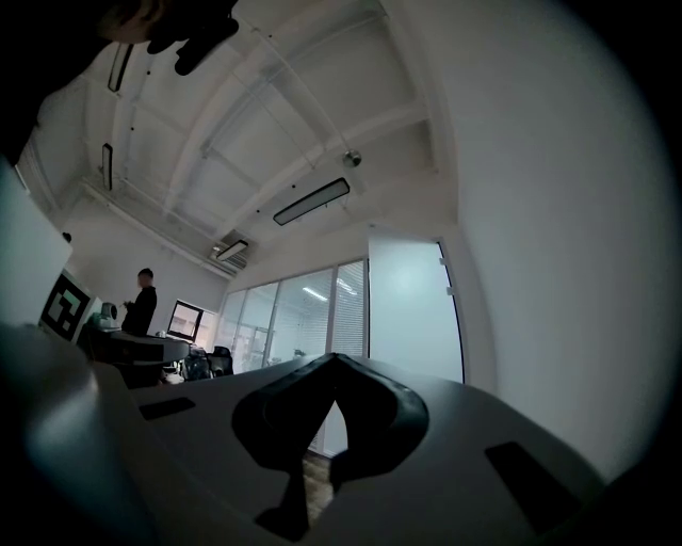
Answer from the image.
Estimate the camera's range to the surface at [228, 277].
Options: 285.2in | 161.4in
161.4in
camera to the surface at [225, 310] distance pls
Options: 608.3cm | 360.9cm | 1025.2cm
360.9cm
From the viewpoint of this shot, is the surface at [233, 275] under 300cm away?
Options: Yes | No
No
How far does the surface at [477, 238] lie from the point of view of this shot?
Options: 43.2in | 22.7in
43.2in
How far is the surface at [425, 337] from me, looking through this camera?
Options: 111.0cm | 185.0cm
111.0cm
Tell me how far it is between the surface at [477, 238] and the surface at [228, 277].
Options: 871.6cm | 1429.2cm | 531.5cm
531.5cm
